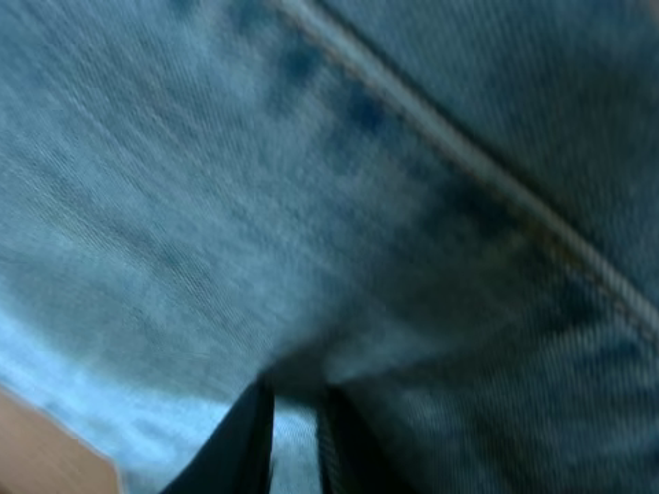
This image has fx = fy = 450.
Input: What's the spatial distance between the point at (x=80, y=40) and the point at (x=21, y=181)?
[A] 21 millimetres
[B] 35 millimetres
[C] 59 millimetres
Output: [B]
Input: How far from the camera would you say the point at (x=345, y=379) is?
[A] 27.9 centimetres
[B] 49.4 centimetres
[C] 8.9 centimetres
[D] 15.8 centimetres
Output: [C]
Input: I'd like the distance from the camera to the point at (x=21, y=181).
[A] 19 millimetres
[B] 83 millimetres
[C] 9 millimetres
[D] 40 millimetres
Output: [B]
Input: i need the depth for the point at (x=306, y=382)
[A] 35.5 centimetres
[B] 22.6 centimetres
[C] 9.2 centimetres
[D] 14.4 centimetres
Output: [C]
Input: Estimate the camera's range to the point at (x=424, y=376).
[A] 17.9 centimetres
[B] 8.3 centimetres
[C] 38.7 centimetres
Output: [B]
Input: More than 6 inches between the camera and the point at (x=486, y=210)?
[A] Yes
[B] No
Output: [B]
